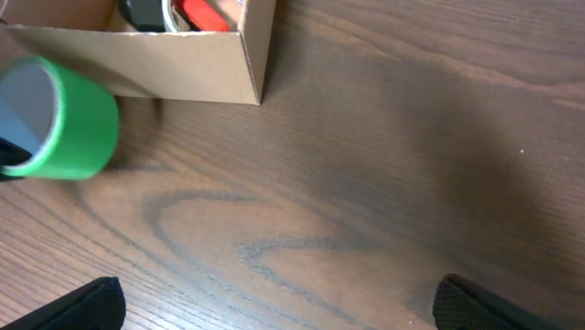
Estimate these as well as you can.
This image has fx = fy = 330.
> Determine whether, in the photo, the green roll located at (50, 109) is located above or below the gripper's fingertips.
above
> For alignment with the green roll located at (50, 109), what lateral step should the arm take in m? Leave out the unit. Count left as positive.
0.17
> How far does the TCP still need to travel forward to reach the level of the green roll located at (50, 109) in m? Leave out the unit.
0.16
